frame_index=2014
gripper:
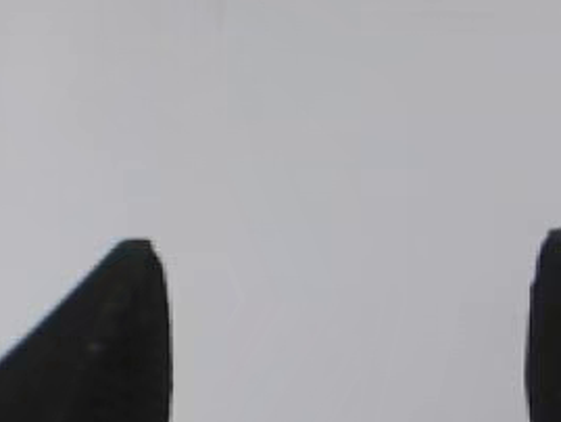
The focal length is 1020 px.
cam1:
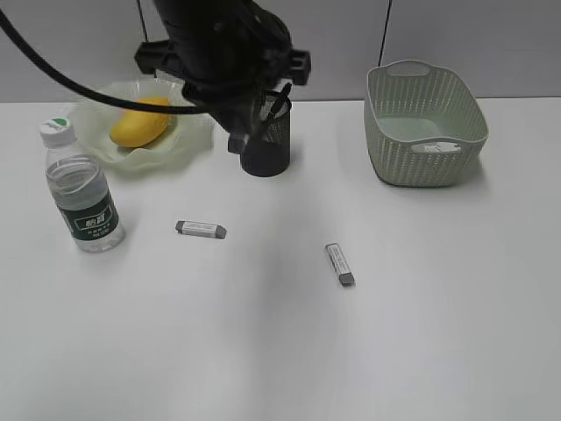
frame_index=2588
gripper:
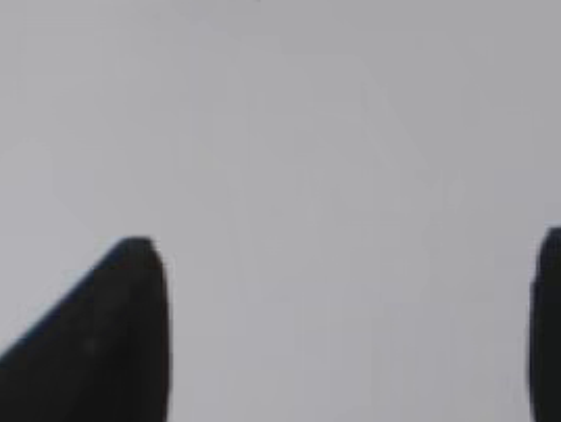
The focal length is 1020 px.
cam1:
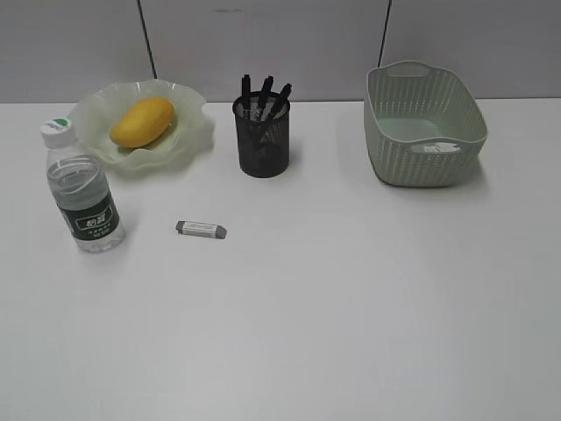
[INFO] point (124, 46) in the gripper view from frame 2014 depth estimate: 43 centimeters
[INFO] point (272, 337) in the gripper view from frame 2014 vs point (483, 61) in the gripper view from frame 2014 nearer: point (272, 337) in the gripper view from frame 2014
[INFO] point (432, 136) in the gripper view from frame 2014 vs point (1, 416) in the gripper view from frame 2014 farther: point (432, 136) in the gripper view from frame 2014
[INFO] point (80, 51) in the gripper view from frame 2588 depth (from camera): 44 centimeters
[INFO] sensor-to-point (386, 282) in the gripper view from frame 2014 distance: 37 centimeters
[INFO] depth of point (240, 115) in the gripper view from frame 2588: 41 centimeters
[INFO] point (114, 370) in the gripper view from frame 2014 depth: 10 centimeters
